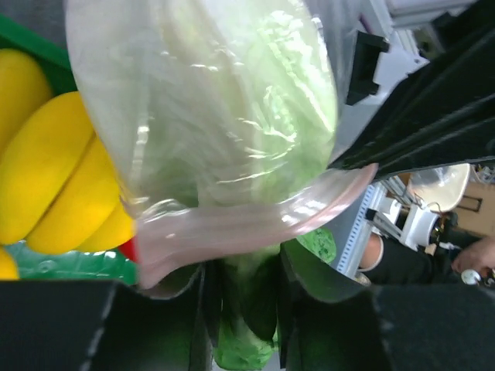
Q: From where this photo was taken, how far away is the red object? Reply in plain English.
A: The range from the camera to the red object is 29.1 cm.
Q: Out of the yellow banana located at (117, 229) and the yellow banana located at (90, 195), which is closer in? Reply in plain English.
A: Looking at the yellow banana located at (117, 229) and the yellow banana located at (90, 195), what sits nearer the lens is the yellow banana located at (90, 195).
